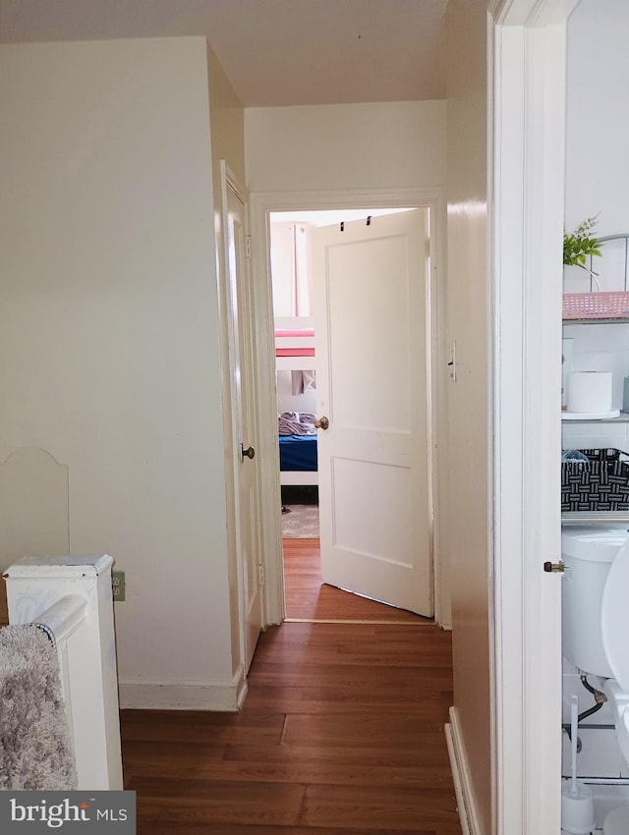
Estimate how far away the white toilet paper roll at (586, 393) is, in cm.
184.2
